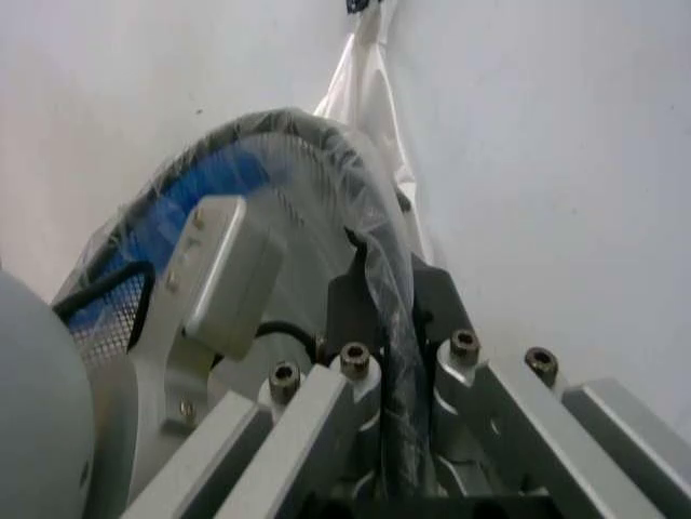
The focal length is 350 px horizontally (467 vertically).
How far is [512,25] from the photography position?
13.11 inches

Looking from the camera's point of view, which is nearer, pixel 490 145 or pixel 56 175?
pixel 490 145

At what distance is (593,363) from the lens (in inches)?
14.05

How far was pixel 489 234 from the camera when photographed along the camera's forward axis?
1.229ft

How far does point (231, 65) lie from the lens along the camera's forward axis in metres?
0.46

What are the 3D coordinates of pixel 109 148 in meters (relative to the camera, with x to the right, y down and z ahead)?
(-0.387, -0.141, 0.576)

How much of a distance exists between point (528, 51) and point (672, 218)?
0.567 ft

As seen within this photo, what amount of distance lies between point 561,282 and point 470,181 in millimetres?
122

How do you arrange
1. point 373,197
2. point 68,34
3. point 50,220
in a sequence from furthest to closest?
point 50,220 > point 68,34 > point 373,197

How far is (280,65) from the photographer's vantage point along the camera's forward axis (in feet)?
1.43

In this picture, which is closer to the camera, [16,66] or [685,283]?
[685,283]

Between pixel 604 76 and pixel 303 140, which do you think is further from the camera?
pixel 604 76

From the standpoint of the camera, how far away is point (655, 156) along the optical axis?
309 mm

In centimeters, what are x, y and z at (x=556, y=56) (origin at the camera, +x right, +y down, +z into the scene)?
(20.2, -14.4, 32.4)

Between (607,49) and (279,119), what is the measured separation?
32.7 centimetres

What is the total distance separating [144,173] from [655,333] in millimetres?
678

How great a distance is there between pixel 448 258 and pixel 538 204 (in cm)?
9.9

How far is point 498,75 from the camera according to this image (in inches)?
13.59

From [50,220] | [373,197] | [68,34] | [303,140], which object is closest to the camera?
[373,197]

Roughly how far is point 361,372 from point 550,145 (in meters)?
0.34

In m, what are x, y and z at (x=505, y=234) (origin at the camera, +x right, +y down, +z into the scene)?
(0.174, -0.022, 0.368)

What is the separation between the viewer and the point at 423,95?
1.232 ft

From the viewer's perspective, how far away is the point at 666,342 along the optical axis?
1.082 feet
